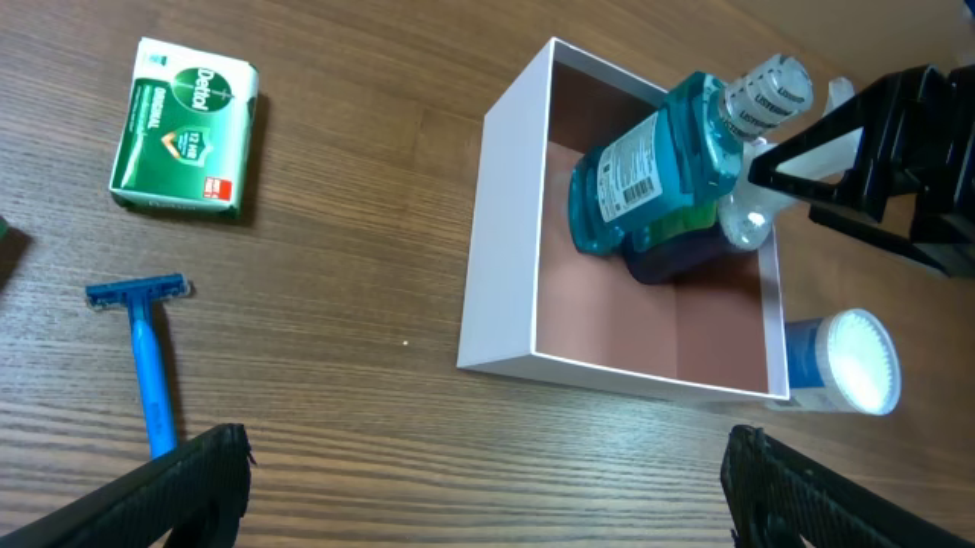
Suppose a robot must pull the dark purple bottle near [695, 254], not push it, so it ends up further off-centre in the image. Which side of the dark purple bottle near [695, 254] should the gripper hold, left or right?
right
If I tell you to grab whichever is farther right in the image, which do you take, the dark purple bottle near [695, 254] or the white-capped bottle near [846, 363]?
the white-capped bottle
If the camera rolled a full turn around its lens axis, which side of the image would the green soap box near [186, 125] be on, left or right?
left
